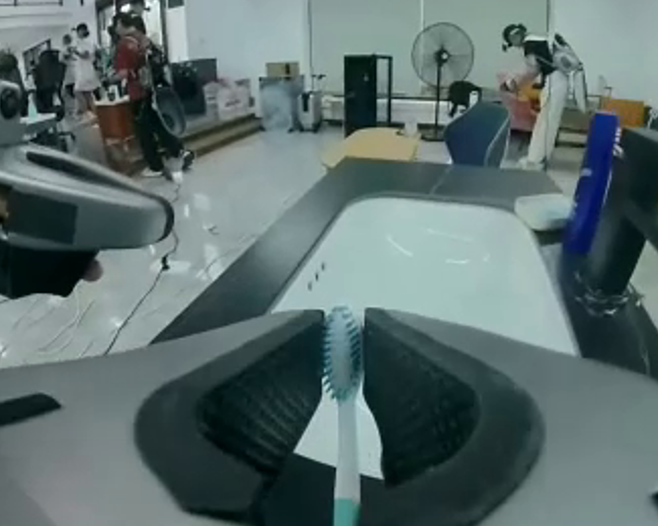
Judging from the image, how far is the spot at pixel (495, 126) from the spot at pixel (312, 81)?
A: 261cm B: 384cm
B

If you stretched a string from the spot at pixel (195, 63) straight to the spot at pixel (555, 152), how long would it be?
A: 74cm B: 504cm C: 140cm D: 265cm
B

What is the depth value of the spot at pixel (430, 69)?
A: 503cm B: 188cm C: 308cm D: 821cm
C

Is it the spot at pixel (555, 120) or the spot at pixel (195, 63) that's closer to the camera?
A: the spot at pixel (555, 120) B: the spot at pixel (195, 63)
A

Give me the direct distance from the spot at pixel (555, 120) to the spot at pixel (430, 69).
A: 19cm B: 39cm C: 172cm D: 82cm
C

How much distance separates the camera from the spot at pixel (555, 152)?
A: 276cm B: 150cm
A

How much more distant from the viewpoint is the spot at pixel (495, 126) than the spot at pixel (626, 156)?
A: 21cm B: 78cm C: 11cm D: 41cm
B

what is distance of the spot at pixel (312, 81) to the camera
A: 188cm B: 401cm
B

